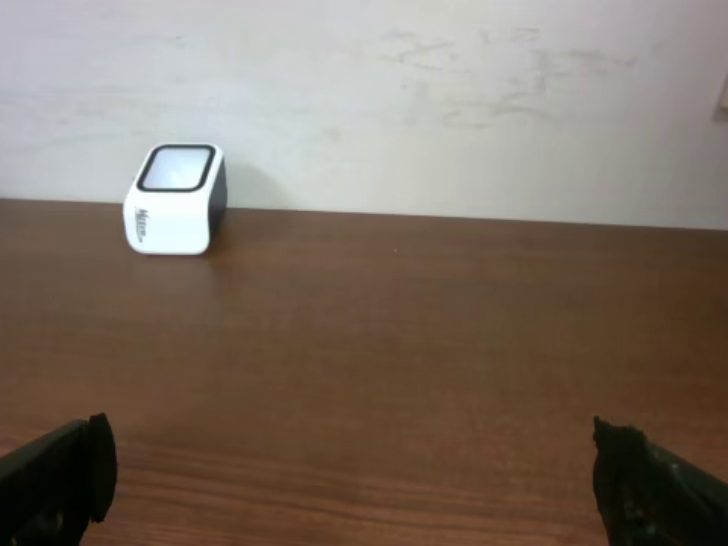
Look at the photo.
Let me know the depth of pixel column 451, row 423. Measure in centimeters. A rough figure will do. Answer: Roughly 33 centimeters from the viewpoint.
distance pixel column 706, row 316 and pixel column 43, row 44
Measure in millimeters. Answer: About 760 millimeters, straight-line.
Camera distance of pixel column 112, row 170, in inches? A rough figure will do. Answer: It's 25 inches away.
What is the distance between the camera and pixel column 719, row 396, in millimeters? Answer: The depth is 360 millimeters.
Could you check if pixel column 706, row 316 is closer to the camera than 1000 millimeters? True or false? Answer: true
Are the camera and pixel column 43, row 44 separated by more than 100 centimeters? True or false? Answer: false
